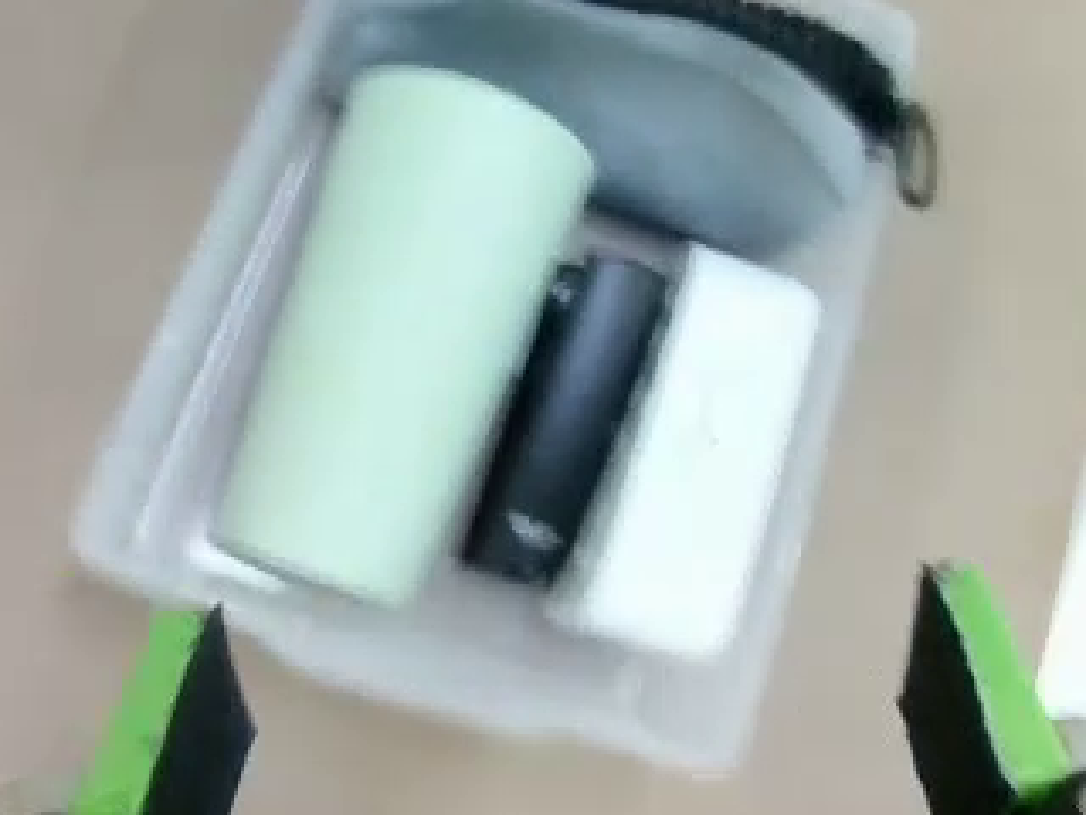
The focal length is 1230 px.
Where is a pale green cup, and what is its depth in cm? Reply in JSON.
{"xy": [456, 188], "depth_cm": 38.1}
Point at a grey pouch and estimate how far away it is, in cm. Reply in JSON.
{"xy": [721, 147], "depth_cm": 42.4}
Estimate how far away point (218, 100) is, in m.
0.458
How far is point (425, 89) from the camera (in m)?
0.387
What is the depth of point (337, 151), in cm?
39.8
